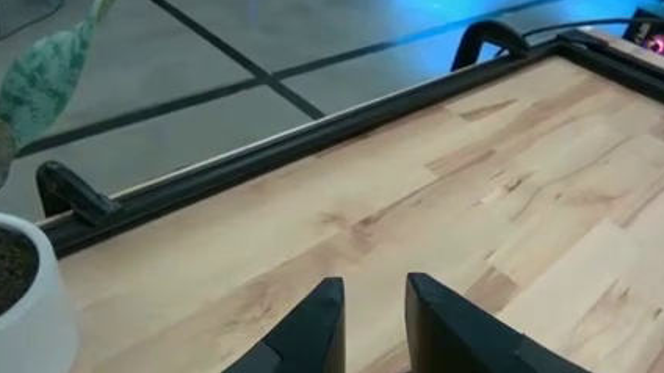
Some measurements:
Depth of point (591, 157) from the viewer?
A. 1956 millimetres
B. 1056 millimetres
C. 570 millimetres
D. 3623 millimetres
C
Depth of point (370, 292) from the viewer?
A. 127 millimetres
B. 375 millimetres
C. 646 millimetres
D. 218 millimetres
B
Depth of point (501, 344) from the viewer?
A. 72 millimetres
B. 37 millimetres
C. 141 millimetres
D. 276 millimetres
A
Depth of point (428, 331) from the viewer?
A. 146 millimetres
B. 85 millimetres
B
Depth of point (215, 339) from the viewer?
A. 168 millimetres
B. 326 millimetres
B
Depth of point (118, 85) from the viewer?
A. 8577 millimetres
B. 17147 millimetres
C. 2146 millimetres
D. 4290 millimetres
C
